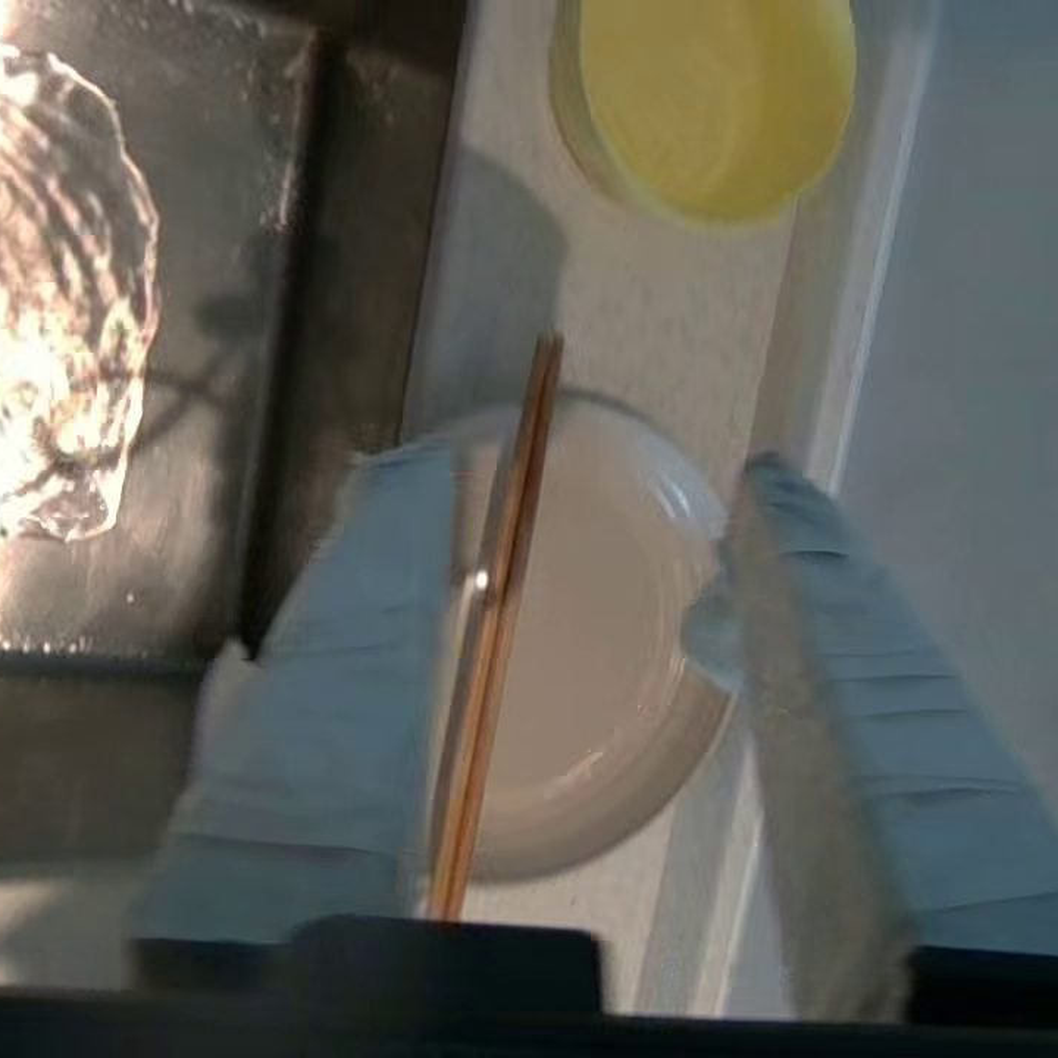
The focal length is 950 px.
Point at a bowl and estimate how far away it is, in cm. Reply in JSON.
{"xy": [709, 97], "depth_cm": 38.8}
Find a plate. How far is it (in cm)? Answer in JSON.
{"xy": [587, 648], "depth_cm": 40.2}
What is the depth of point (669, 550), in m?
0.406
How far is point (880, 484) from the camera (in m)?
0.416
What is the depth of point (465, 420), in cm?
36.8
